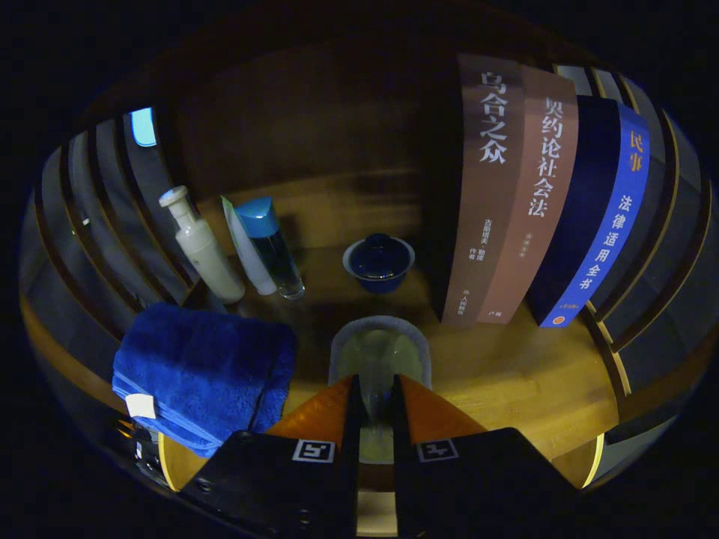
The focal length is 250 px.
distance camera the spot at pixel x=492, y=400 15.6 centimeters.
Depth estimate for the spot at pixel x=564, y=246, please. 15.5 centimeters.
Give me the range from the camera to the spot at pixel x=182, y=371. 15.0 centimeters.
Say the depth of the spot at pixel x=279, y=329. 20.0 centimeters.
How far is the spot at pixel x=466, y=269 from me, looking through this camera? 16.9 centimeters.
